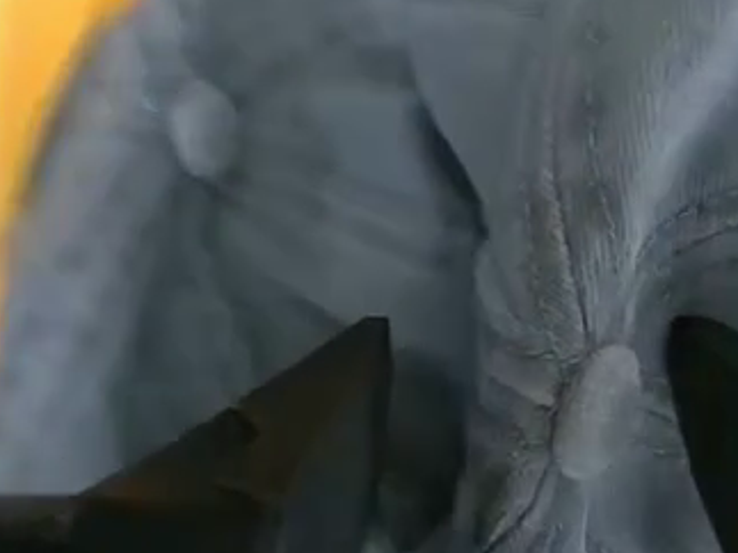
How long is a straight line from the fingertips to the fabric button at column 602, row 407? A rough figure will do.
2 cm
